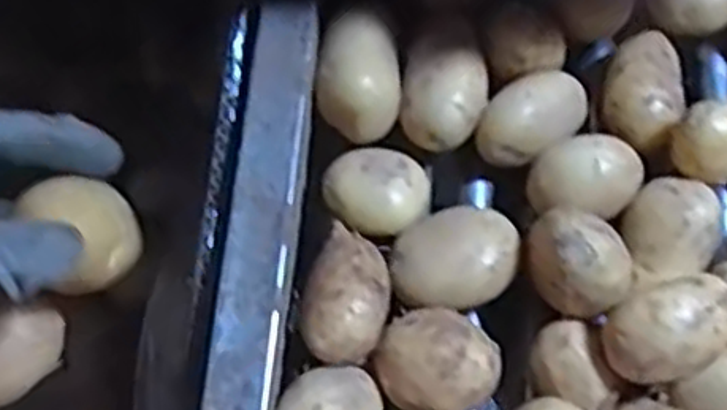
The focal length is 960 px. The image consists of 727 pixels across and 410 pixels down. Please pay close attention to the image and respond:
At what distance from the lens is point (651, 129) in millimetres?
453

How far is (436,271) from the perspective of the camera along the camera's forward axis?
0.418 m

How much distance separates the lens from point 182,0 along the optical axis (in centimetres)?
71.3

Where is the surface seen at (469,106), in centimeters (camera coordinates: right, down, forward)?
(4.9, -4.5, 44.5)

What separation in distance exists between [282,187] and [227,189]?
26mm

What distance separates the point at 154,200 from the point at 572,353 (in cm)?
34.0

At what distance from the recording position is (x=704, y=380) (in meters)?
0.410

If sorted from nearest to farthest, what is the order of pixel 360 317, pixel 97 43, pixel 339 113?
pixel 360 317 → pixel 339 113 → pixel 97 43

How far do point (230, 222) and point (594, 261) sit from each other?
0.151 m

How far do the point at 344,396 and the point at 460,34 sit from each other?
0.186m

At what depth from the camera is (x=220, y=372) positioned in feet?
1.236

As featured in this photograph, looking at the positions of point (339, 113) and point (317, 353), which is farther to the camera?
point (339, 113)

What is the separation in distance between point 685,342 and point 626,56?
15.3 cm

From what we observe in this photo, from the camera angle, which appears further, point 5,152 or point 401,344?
point 401,344

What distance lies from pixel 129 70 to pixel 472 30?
0.360 metres

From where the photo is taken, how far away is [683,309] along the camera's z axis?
391mm

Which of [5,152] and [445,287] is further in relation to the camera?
[445,287]

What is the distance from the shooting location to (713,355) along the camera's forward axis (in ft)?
1.308

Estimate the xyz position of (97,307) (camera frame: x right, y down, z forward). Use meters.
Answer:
(-0.176, 0.068, 0.632)

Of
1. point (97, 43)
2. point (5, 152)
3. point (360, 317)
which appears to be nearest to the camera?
point (5, 152)

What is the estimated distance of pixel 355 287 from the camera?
0.396 meters

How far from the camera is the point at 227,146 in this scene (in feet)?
1.387

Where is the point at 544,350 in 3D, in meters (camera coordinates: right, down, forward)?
(0.078, 0.063, 0.418)
